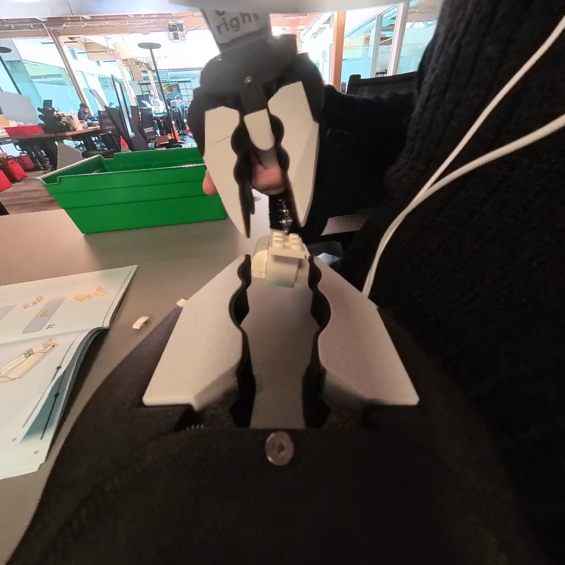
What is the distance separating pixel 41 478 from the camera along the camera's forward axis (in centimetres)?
15.1

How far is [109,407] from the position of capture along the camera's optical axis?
0.061 metres

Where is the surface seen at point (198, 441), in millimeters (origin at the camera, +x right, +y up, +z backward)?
(-17, -33, -51)

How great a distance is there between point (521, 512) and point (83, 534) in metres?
0.139

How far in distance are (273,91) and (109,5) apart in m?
6.879

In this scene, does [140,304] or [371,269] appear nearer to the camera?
[371,269]

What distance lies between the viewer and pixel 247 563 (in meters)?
0.037

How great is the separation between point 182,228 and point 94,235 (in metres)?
0.160

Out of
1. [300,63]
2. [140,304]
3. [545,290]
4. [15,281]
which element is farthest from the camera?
[15,281]

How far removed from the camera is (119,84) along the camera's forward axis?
1.459m

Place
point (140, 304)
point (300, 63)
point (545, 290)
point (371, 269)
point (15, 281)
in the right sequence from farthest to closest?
point (15, 281) > point (140, 304) > point (371, 269) > point (300, 63) > point (545, 290)

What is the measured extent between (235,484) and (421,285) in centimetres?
12.9

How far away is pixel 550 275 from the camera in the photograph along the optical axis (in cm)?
8.4

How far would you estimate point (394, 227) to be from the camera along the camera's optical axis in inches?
8.09

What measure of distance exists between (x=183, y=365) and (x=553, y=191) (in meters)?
0.137

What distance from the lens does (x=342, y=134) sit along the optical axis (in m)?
0.279

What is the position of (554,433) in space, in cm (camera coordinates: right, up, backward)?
(8.4, -4.7, -7.5)

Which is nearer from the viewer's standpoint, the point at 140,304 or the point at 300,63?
the point at 300,63

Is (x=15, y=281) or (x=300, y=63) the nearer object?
(x=300, y=63)

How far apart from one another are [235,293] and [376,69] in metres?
6.788

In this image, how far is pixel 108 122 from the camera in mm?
3954

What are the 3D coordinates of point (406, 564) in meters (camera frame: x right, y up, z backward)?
(0.019, -0.043, -0.037)

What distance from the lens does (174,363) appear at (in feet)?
0.236
